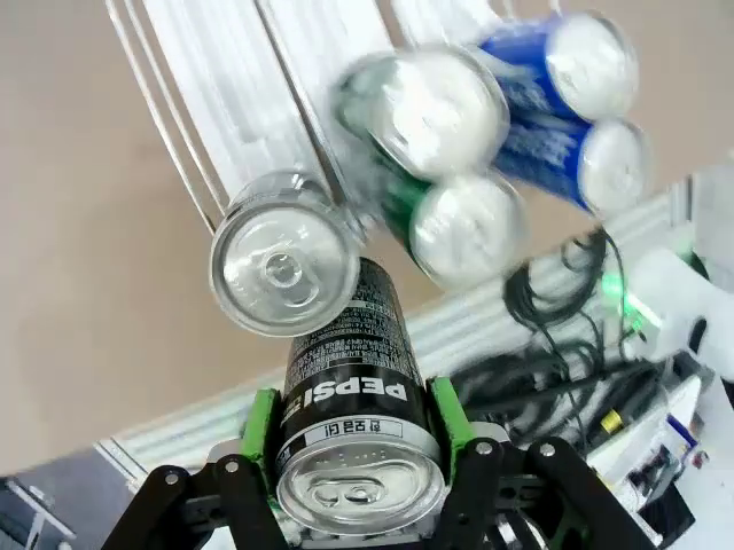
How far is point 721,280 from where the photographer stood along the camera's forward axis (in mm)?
1307

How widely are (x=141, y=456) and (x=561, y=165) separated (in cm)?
64.9

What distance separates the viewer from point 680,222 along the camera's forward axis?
576 millimetres

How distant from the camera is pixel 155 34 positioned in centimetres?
21.1

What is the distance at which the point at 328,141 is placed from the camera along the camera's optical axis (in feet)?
0.861

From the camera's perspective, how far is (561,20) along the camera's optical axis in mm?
137

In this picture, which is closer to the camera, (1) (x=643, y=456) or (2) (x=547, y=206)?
(2) (x=547, y=206)

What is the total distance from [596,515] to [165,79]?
0.300 m

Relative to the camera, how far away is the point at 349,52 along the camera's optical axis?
240mm

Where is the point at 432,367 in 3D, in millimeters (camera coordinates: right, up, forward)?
(96, -124, 578)

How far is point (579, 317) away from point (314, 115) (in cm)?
53.7

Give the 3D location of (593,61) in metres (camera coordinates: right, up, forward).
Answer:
(0.097, 0.093, 0.141)

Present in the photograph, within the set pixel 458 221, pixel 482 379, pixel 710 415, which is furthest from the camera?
pixel 710 415

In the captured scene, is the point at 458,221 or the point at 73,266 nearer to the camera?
the point at 458,221

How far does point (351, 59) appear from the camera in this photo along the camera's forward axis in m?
0.242

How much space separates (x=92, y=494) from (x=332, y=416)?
7.001ft

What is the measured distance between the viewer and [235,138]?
0.816 feet

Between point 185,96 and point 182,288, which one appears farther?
point 182,288

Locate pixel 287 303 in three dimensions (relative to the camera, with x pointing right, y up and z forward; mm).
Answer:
(-28, -9, 150)

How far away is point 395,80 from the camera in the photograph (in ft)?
0.436

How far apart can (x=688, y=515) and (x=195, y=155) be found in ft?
8.652

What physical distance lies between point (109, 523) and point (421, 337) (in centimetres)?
210.9

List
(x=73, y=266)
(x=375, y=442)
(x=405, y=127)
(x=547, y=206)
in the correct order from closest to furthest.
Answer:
(x=375, y=442), (x=405, y=127), (x=73, y=266), (x=547, y=206)
